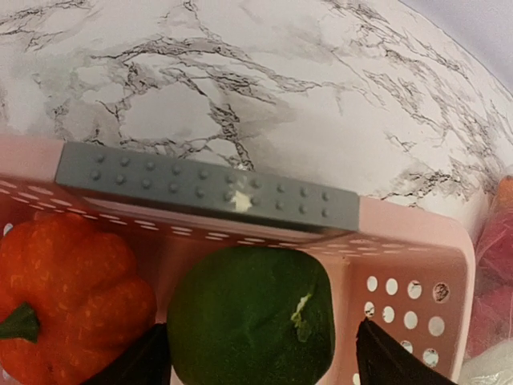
**If someone blew on the orange-red pepper near column 73, row 292 from the side facing away from the middle of the photo, which way would it drift in the image, right or left?**
Right.

**A tight bounding box around the grey strip near column 201, row 188 must grow to also include the orange-red pepper near column 73, row 292. Which side edge has to be pushed outward, the right or left one?**
Left.

